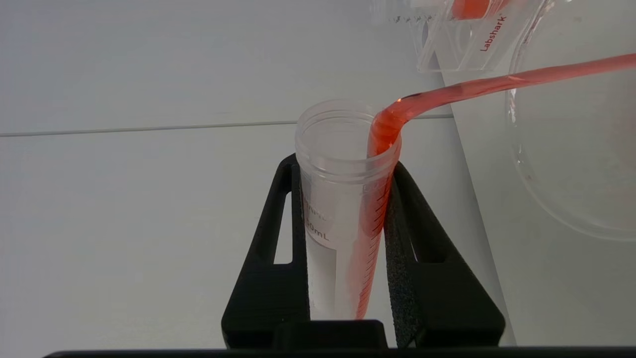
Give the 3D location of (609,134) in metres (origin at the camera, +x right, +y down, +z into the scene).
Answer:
(0.196, -0.028, 0.211)

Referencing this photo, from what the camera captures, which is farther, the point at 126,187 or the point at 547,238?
the point at 126,187

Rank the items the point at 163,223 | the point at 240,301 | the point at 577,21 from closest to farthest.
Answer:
the point at 240,301, the point at 577,21, the point at 163,223

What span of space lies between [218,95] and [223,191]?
0.452ft

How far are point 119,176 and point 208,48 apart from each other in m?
0.217

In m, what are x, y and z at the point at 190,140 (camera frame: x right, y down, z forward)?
(-0.163, -0.047, 0.419)

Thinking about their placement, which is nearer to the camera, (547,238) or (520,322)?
(547,238)

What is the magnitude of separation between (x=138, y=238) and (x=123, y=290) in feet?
0.193

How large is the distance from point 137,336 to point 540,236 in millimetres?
411

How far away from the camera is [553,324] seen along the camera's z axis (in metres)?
0.270

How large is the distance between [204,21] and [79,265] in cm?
37.2

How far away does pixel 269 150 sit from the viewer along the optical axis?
0.413 meters

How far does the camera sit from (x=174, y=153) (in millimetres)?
413

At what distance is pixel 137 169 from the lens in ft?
1.333

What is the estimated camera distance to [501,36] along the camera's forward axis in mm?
275

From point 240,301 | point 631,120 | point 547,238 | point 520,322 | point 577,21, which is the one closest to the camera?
point 240,301

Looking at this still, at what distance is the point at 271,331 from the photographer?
6.3cm

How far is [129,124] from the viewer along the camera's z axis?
0.426 m

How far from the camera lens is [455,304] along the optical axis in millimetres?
67

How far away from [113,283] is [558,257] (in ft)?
1.456

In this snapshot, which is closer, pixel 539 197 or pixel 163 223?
pixel 539 197

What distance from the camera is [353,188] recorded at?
0.345 feet

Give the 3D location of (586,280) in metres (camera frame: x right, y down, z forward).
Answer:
(0.200, 0.077, 0.234)
